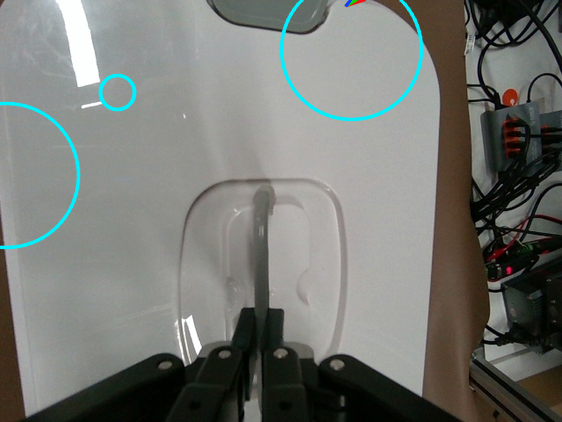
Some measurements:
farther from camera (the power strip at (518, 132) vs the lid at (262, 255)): The power strip.
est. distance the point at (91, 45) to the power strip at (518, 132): 0.537 meters.
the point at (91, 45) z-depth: 0.164 meters.
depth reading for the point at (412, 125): 0.216 meters.
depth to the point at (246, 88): 0.189 meters.
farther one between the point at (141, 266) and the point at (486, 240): The point at (486, 240).
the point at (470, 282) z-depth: 0.557 meters.
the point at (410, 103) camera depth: 0.213 meters.
